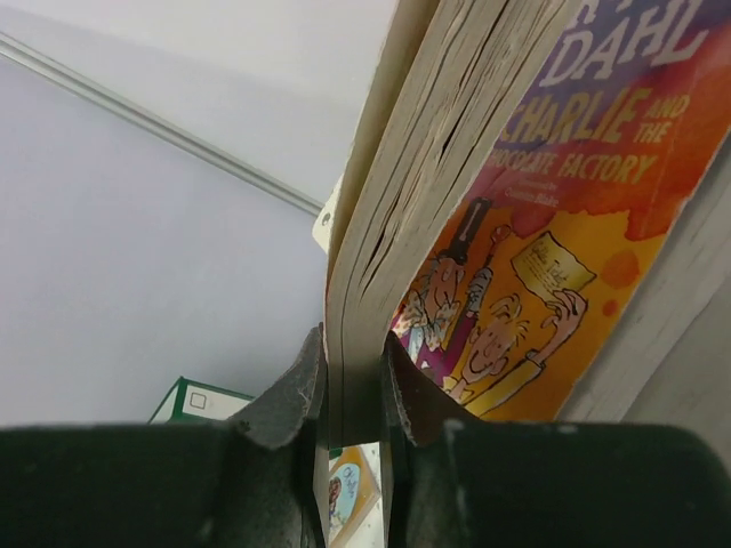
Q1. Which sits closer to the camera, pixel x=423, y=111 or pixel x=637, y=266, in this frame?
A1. pixel x=423, y=111

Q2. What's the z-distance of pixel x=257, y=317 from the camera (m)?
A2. 0.985

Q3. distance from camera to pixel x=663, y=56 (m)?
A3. 0.137

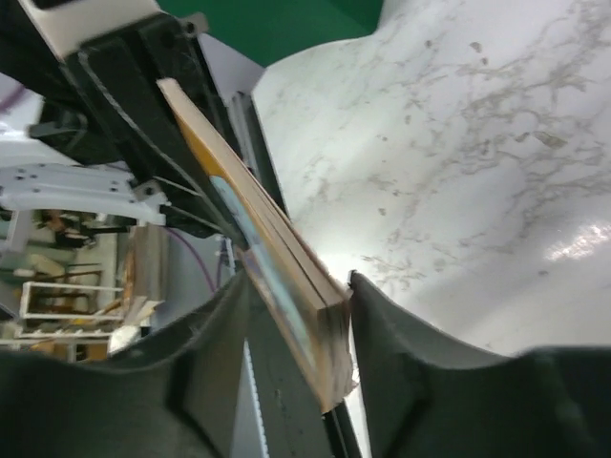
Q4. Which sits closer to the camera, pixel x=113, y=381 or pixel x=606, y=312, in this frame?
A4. pixel x=113, y=381

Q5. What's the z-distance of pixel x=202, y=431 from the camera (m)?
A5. 0.081

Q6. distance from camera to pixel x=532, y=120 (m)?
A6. 0.304

